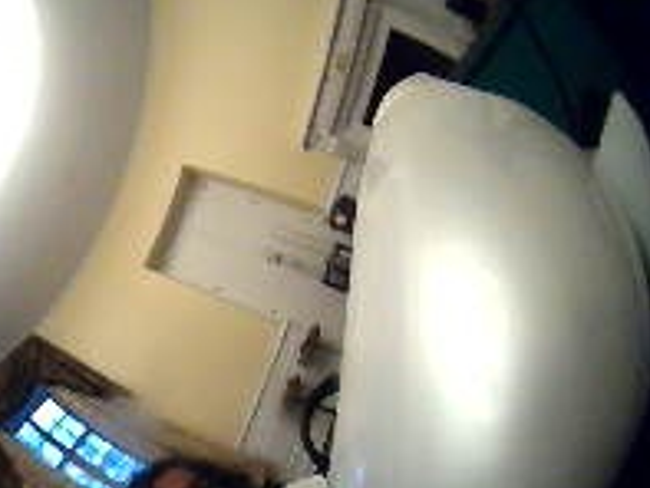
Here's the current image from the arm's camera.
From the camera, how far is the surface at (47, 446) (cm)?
roughly 106.6 cm

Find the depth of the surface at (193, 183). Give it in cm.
roughly 330.8 cm

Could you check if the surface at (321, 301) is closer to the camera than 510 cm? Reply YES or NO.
YES

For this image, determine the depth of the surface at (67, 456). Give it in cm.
roughly 115.6 cm

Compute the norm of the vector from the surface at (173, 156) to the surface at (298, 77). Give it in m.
roughly 1.934 m

